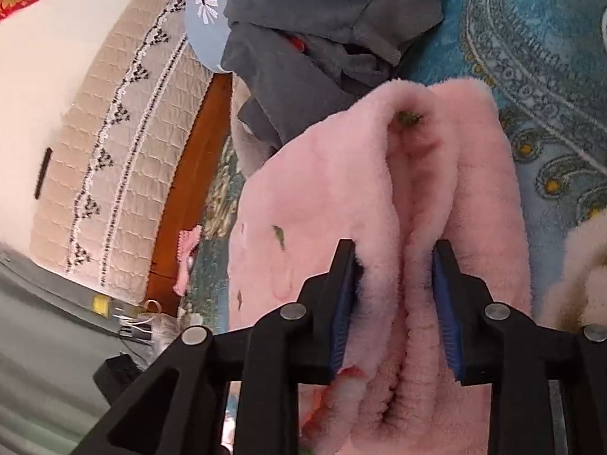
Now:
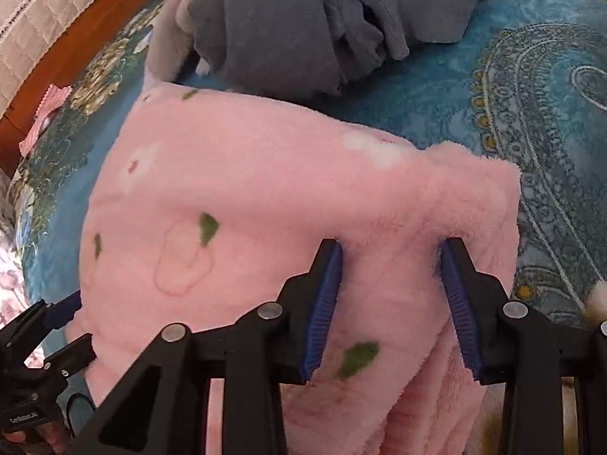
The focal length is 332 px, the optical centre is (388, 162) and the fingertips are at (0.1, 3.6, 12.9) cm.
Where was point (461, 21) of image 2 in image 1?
[433, 3]
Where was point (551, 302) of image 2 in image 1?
[580, 184]
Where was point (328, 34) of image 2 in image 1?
[330, 80]
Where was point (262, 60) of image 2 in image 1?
[301, 121]
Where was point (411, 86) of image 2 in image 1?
[423, 77]
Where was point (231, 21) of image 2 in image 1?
[267, 109]
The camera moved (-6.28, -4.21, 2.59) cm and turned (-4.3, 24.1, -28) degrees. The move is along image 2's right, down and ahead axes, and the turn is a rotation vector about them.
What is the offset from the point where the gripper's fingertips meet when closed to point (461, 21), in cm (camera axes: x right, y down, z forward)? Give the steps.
In image 1: (433, 3)
Lens distortion: large, but it mostly cancels out here
Without the rotation = (433, 3) rotated by (4.3, -24.1, 28) degrees = (374, -18)
Shift in x = 374 - 461 = -87 px
Pixels from centre = 374 - 388 = -14 px
Depth = (focal length * move right - pixels from centre * move ahead) / shift = (332 * (-6.28) - (-14) * 2.59) / (-87) = (-2084.96 - (-36.26)) / (-87) = -2048.7 / (-87) = 23.5 cm
Right of the camera ~ 5.6 cm
Down from the camera ~ -10.8 cm
Offset = (right, down, depth) - fingertips = (5.6, -10.8, 23.5) - (0.1, 3.6, 12.9) = (5.5, -14.4, 10.6) cm
If I closed now, would that point be between the fingertips? no
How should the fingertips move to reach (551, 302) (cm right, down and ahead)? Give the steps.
In image 1: (580, 184)
Lens distortion: large, but it mostly cancels out here
Without the rotation = (580, 184) rotated by (4.3, -24.1, 28) degrees = (405, 204)
Shift in x = 405 - 551 = -146 px
Pixels from centre = 405 - 388 = 17 px
Depth = (focal length * move right - pixels from centre * move ahead) / shift = (332 * (-6.28) - 17 * 2.59) / (-146) = (-2084.96 - 44.03) / (-146) = -2128.99 / (-146) = 14.6 cm
Right of the camera ~ 8.5 cm
Down from the camera ~ 7.2 cm
Offset = (right, down, depth) - fingertips = (8.5, 7.2, 14.6) - (0.1, 3.6, 12.9) = (8.4, 3.6, 1.7) cm
If I closed now, would that point be between the fingertips? no
